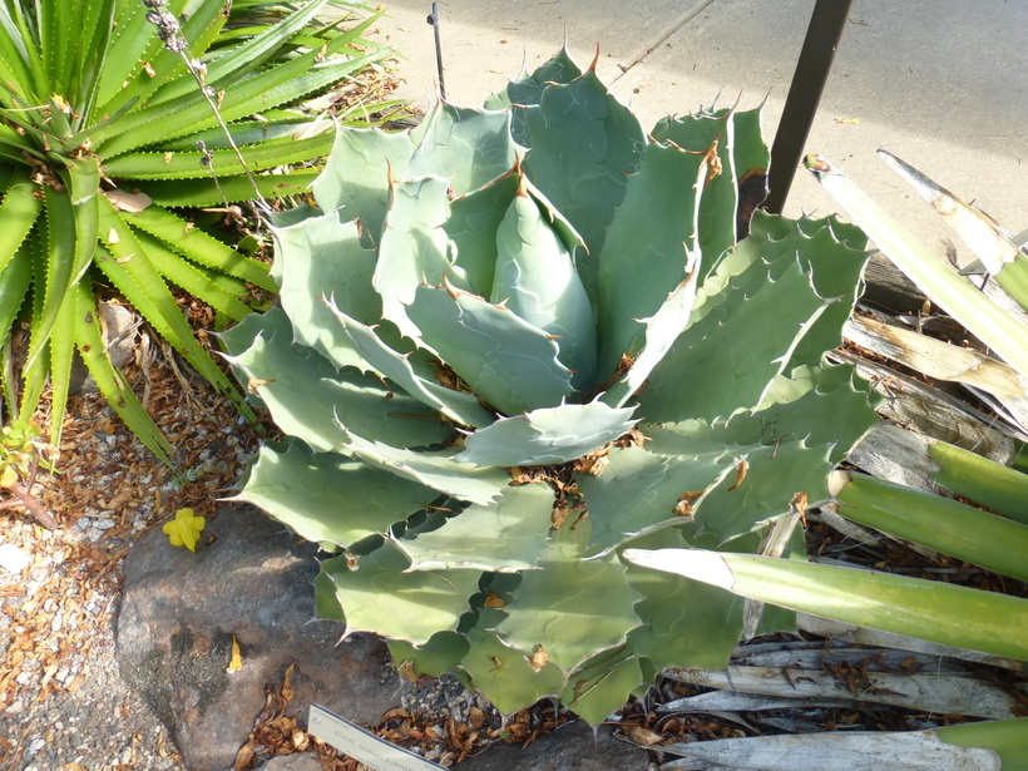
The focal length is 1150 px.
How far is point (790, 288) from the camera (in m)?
0.95
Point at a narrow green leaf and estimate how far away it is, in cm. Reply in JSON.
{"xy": [220, 159], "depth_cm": 141.0}
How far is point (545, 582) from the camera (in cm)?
101.3
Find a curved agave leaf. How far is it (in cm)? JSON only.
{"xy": [331, 494], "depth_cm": 104.6}
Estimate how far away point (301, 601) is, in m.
1.20
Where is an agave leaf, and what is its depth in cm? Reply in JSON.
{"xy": [647, 247], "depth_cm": 101.0}
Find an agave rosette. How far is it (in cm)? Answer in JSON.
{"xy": [545, 384], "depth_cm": 98.1}
